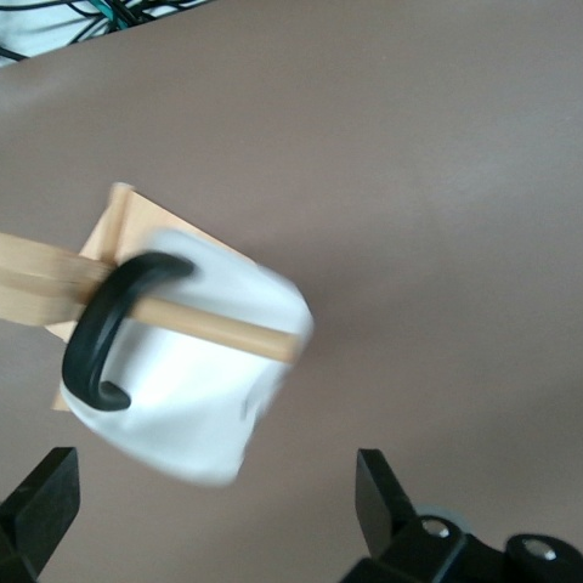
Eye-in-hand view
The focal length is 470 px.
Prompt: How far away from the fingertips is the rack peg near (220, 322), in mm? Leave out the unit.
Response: 54

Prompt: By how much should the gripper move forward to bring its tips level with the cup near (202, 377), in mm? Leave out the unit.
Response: 27

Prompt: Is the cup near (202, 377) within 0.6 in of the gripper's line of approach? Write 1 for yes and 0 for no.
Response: 0

